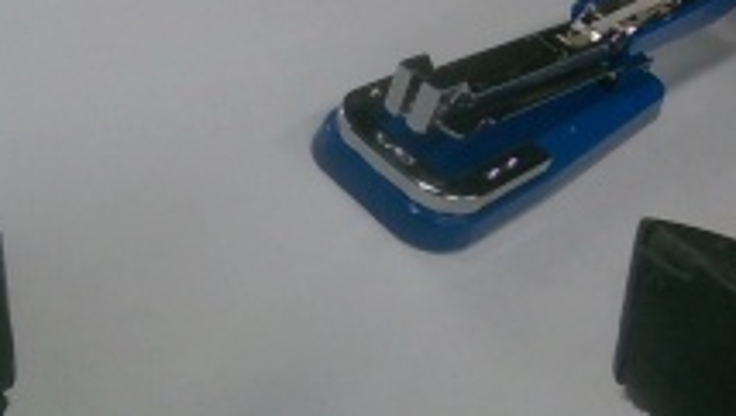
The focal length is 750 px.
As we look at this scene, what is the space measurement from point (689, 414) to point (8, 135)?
7.23 inches

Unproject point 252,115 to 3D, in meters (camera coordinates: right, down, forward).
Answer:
(-0.037, -0.030, 0.236)

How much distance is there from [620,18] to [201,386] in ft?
0.632

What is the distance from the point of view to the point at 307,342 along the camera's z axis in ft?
0.594

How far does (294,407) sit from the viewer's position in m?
0.168

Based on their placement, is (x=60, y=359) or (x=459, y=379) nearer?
(x=60, y=359)

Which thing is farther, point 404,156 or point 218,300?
point 404,156

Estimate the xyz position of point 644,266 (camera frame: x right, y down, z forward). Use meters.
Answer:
(0.032, 0.007, 0.094)

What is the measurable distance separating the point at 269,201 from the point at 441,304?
0.055 m

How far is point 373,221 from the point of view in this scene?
0.709ft

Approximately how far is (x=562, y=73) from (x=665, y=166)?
0.177ft

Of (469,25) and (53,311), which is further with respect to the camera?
(469,25)

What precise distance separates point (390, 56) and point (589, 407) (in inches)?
5.67

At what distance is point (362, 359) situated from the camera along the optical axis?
0.182 meters

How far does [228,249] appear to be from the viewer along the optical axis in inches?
7.66

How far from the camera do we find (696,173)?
0.273 meters

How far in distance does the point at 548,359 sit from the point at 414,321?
0.035 metres

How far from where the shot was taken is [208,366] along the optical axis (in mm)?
168

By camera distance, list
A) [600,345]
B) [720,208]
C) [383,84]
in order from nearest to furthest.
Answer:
[600,345] < [383,84] < [720,208]

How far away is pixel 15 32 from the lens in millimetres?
235

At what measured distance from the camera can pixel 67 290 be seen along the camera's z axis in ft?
0.562

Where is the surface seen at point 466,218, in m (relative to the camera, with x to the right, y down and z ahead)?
(0.026, 0.003, 0.213)

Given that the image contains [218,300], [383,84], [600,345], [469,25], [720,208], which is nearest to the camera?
[218,300]
